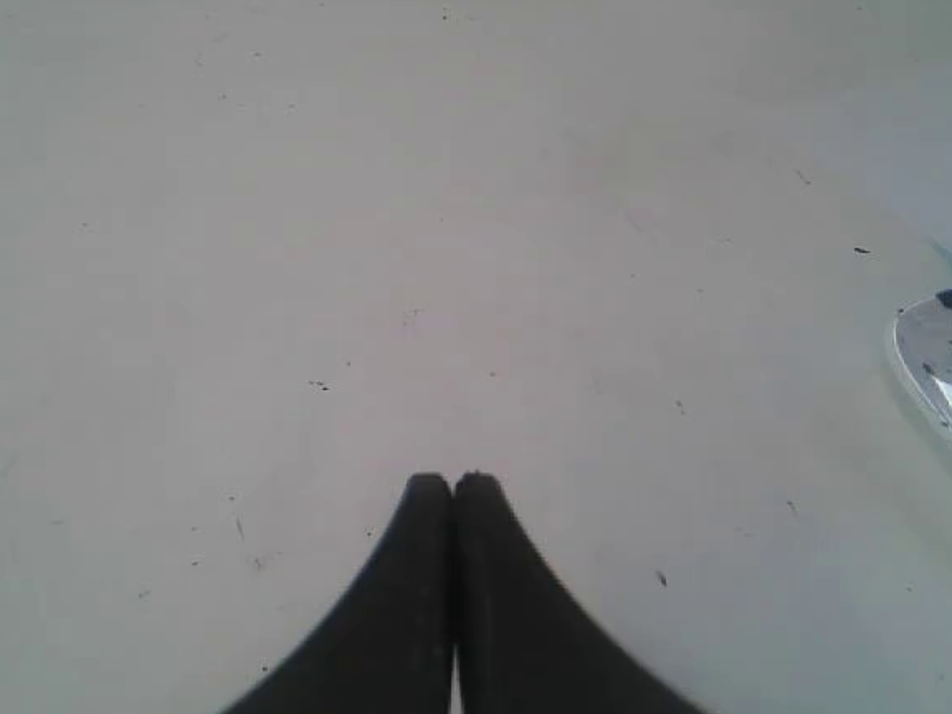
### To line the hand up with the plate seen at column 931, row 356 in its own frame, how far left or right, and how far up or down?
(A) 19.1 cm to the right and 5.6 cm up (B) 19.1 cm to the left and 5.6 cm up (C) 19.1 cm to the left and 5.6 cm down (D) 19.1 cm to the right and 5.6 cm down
(D) 19.1 cm to the right and 5.6 cm down

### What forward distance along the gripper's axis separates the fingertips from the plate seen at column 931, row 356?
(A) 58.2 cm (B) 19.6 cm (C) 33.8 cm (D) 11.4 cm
(B) 19.6 cm

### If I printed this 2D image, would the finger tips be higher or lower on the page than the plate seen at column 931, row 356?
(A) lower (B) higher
(A) lower

